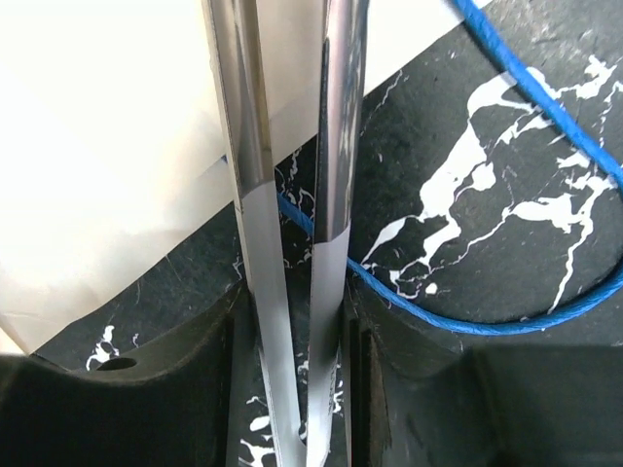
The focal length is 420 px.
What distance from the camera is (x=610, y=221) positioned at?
124 millimetres

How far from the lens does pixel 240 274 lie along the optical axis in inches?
6.16

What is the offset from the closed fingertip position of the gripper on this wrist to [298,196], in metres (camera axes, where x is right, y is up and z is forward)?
(0.000, 0.031, -0.013)

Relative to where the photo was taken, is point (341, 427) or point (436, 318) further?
point (341, 427)

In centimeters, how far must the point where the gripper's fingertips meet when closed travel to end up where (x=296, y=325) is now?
2.3

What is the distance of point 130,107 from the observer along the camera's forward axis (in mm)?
128

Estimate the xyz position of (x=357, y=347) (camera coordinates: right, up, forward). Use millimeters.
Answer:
(11, -28, 101)

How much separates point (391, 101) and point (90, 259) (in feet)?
0.410

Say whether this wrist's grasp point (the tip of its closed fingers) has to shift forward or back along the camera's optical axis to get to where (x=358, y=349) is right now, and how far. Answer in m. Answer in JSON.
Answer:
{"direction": "back", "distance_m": 0.051}

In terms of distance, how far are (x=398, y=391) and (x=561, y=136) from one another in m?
0.095

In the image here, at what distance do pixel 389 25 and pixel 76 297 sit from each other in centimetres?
15.7

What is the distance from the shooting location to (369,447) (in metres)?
0.085

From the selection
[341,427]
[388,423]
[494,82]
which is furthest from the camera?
[341,427]

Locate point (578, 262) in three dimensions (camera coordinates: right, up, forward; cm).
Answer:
(8.6, -0.9, 13.2)

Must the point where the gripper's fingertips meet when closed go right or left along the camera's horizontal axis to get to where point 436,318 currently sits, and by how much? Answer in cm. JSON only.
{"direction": "right", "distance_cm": 5.0}

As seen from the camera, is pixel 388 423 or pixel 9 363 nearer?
pixel 9 363

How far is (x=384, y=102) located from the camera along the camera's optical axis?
0.118 meters

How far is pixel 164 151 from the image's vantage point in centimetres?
13.4

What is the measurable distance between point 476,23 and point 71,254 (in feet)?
0.514

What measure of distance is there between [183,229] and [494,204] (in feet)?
0.341

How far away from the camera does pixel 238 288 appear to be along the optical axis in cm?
12.9

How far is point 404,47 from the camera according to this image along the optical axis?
0.110 metres

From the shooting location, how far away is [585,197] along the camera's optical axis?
0.121 meters

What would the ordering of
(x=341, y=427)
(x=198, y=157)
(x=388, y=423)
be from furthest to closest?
(x=341, y=427) → (x=198, y=157) → (x=388, y=423)

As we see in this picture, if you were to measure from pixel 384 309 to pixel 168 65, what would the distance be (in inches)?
3.55

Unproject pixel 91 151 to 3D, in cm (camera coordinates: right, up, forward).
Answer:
(-7.1, 2.6, 13.7)
